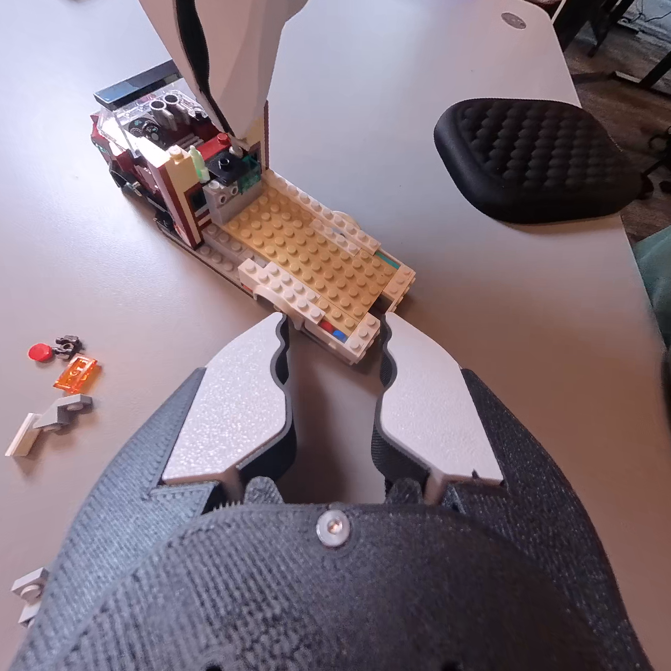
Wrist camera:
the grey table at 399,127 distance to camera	241 millimeters
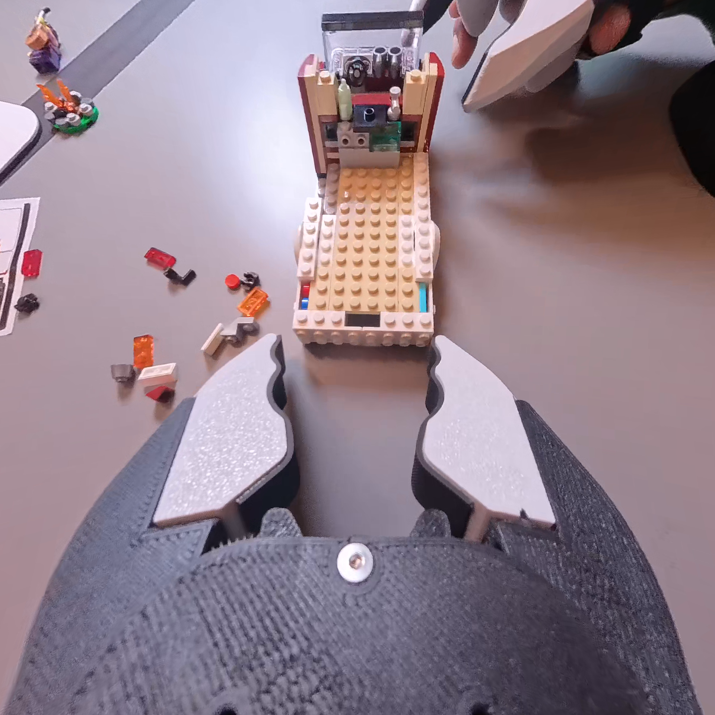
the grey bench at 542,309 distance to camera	157 millimeters
